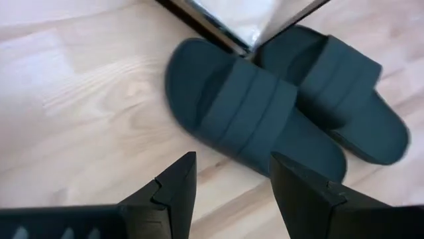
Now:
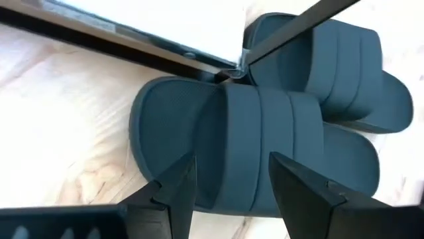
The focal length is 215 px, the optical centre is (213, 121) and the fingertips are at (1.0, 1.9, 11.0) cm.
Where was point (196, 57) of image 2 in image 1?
[225, 32]
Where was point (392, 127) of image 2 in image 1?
[377, 156]
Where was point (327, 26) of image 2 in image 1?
[339, 47]
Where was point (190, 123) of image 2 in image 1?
[205, 75]
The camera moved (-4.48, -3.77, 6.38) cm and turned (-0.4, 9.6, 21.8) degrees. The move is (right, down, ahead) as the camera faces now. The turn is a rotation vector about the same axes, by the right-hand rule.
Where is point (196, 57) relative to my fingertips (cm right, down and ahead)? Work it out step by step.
In image 1: (225, 32)
Lens distortion: small
Without the rotation = (225, 32) rotated by (0.4, -9.6, -21.8) degrees = (155, 37)
Parallax in x = 155 − 196 = -41 px
Pixels from centre = 155 − 213 = -58 px
Depth = (focal length × move right − pixels from centre × move ahead) ÷ parallax = (215 × (-4.48) − (-58) × 6.38) ÷ (-41) = (-963.2 − (-370.04)) ÷ (-41) = -593.16 ÷ (-41) = 14.5 cm
Right of the camera = (x − centre x) × depth ÷ focal length = (196 − 213) × 14.5 ÷ 215 = -1.1 cm
Down from the camera = (y − centre y) × depth ÷ focal length = (57 − 121) × 14.5 ÷ 215 = -4.3 cm
From the fingertips = (right, down, depth) − fingertips = (-1.1, -4.3, 14.5) − (1.0, 1.9, 11.0) = (-2.1, -6.2, 3.5) cm
Is that point where the fingertips would close? no
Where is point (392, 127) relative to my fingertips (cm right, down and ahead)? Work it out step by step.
In image 1: (377, 156)
Lens distortion: small
Without the rotation = (377, 156) rotated by (0.4, -9.6, -21.8) degrees = (327, 100)
Parallax in x = 327 − 392 = -65 px
Pixels from centre = 327 − 213 = 114 px
Depth = (focal length × move right − pixels from centre × move ahead) ÷ parallax = (215 × (-4.48) − 114 × 6.38) ÷ (-65) = (-963.2 − 727.32) ÷ (-65) = -1690.52 ÷ (-65) = 26.0 cm
Right of the camera ≈ 21.9 cm
Down from the camera ≈ 0.7 cm
From the fingertips = (right, down, depth) − fingertips = (21.9, 0.7, 26.0) − (1.0, 1.9, 11.0) = (20.9, -1.2, 15.0) cm
Is that point where the fingertips would close? no
